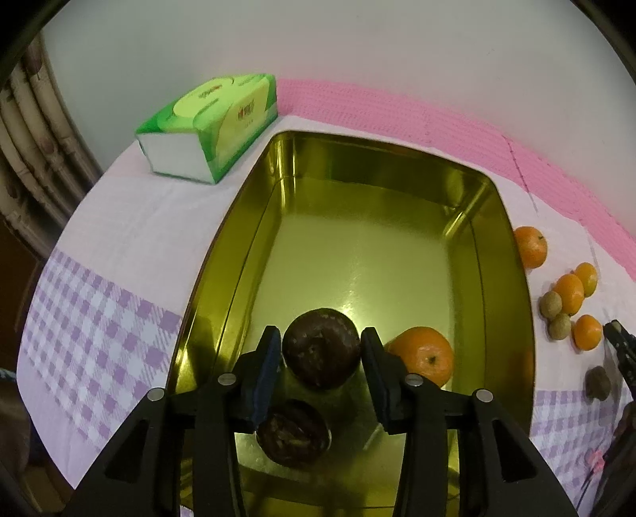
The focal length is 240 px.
1. Give your best guess for how wide the dark brown round fruit at x=321, y=341 is.
0.038 meters
2. Between the green tissue pack at x=197, y=137 and the dark brown round fruit at x=321, y=341, how far is it?
0.172 meters
3. For this image, determine the depth of the cloth at x=118, y=280.
0.147 meters
